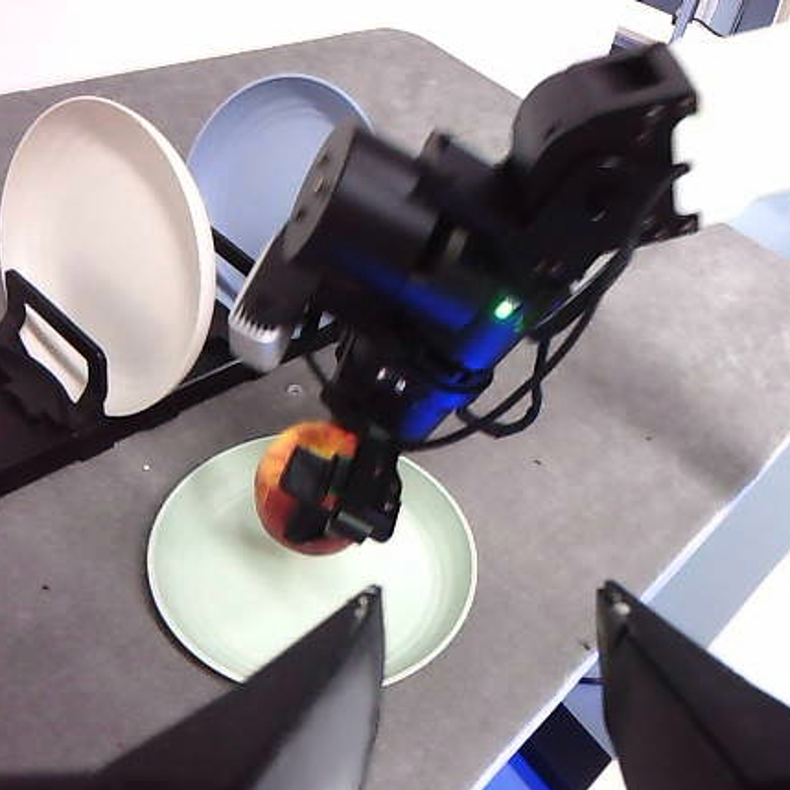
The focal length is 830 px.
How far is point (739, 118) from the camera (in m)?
0.321
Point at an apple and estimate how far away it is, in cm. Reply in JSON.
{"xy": [273, 487], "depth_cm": 46.9}
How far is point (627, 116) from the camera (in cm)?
30.7
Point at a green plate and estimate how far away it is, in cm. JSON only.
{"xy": [223, 580], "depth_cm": 51.7}
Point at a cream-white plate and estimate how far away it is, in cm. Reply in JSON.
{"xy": [107, 249], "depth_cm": 57.0}
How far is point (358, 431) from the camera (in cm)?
44.0
